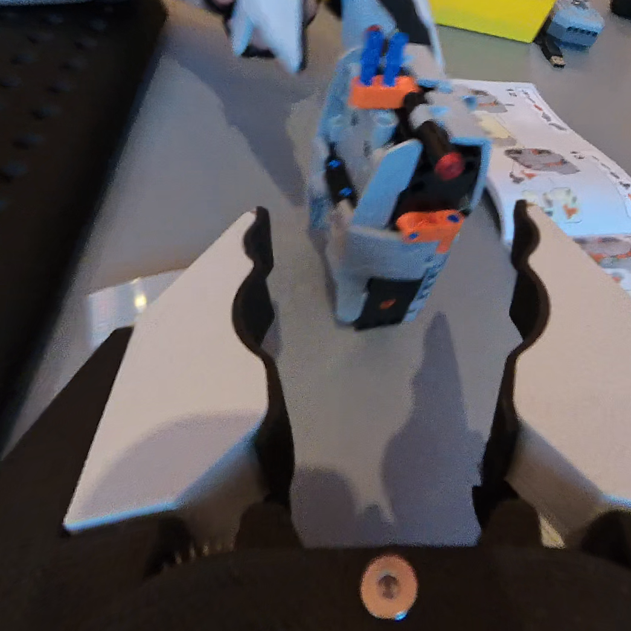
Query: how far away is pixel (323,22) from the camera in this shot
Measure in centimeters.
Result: ~39.5cm.
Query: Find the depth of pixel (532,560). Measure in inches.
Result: ~2.1in.
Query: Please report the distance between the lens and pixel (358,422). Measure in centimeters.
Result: ~20.8cm.
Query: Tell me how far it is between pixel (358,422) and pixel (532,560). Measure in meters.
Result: ~0.155m.
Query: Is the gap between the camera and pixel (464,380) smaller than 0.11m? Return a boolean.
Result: False
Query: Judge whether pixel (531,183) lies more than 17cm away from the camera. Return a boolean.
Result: True
